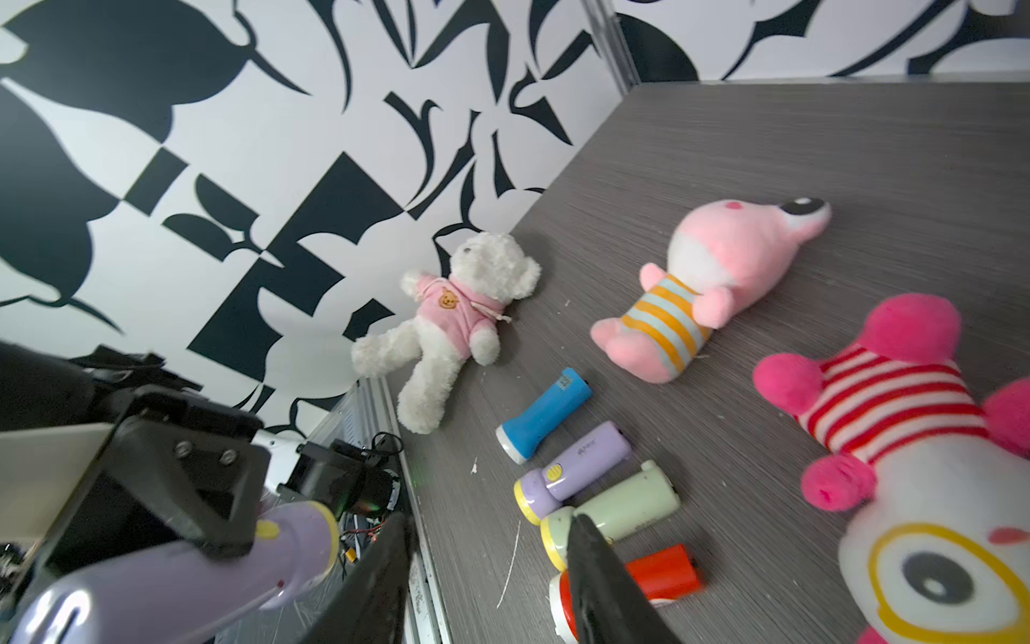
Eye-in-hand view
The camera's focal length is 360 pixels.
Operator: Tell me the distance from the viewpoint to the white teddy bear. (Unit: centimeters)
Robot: Estimated at 53.6 cm.
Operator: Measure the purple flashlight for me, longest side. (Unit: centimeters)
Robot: It measures roughly 12.0 cm.
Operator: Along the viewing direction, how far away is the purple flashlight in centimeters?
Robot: I'd say 33.8 cm.
